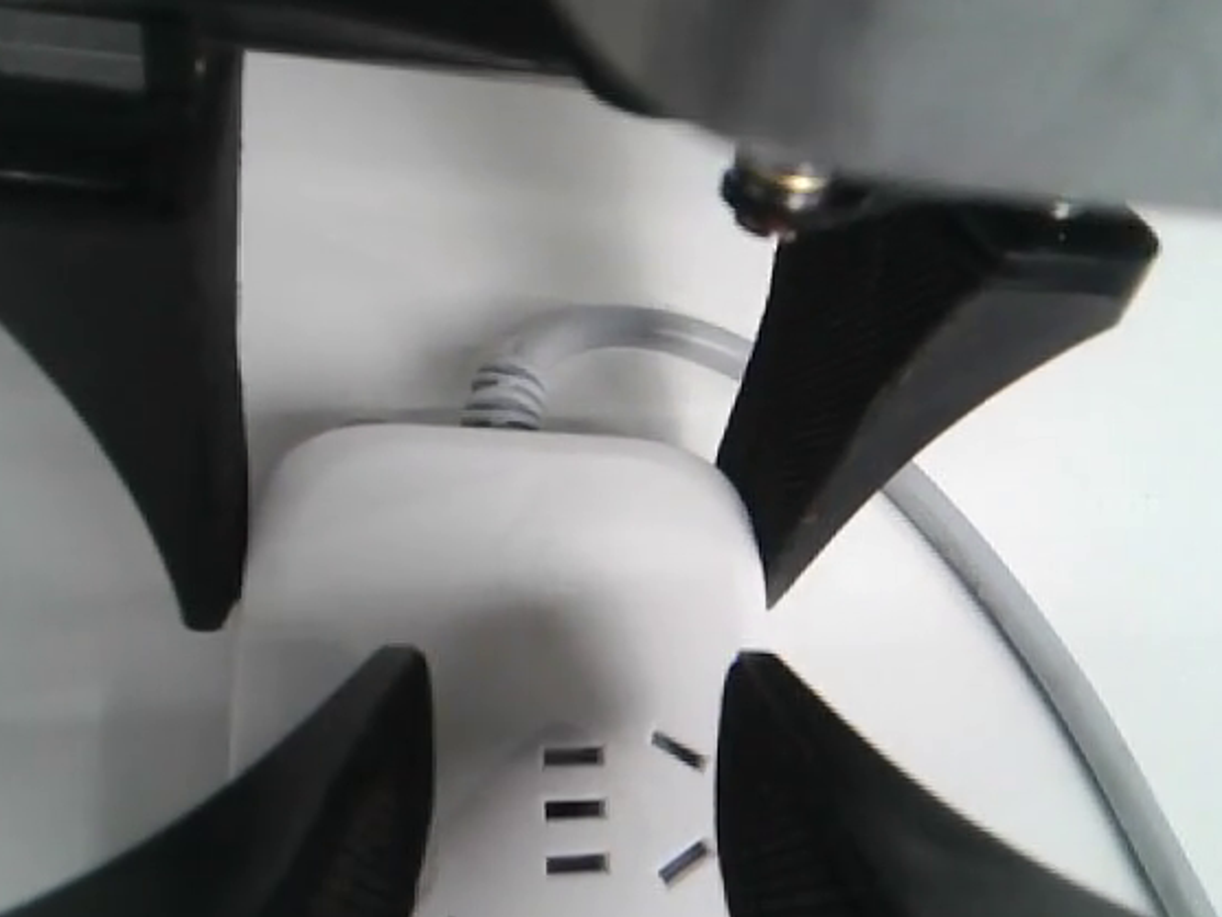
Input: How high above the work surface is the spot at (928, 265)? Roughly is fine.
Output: Around 7 cm
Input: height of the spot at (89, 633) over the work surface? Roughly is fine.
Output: Around 0 cm
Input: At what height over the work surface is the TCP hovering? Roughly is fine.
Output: Around 4 cm
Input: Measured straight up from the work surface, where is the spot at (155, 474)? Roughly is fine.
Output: Around 4 cm
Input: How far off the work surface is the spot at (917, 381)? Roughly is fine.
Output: Around 6 cm
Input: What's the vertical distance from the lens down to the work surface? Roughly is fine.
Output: Around 16 cm
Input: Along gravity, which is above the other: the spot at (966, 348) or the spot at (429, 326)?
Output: The spot at (966, 348)
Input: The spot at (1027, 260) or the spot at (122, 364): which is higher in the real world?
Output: The spot at (1027, 260)
